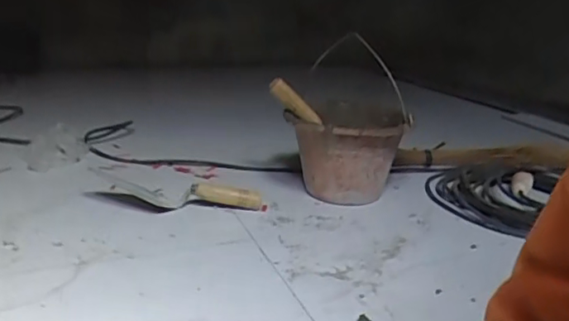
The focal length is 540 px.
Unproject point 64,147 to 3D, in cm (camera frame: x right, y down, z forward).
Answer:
(-52.9, -3.1, 128.6)

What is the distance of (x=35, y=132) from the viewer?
134.8cm

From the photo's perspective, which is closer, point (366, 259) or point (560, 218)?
point (560, 218)

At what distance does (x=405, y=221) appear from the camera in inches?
40.09

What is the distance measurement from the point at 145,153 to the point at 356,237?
849mm

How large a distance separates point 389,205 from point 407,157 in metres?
0.256

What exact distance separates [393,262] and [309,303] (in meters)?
0.194

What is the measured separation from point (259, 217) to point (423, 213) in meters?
0.331

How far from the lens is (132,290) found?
2.408 ft

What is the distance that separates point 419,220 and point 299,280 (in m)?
0.351

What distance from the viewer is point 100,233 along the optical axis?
88.7cm

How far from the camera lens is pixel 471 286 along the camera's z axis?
30.92 inches

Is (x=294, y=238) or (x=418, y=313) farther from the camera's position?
(x=294, y=238)

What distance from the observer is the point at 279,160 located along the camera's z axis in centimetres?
129.4

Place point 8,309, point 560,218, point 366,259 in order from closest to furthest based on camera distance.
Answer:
1. point 560,218
2. point 8,309
3. point 366,259

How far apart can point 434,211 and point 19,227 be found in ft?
2.533

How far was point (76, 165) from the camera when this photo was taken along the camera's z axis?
126.0 cm

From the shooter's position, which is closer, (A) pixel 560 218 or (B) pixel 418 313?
(A) pixel 560 218

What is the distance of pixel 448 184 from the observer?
120.2cm

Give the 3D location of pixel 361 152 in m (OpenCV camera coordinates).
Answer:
(0.144, -0.015, 0.995)

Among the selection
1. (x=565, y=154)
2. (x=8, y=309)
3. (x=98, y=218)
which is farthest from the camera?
(x=565, y=154)

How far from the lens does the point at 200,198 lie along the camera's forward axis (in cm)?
101.9

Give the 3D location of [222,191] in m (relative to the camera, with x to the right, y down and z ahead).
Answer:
(-0.117, 0.058, 1.007)
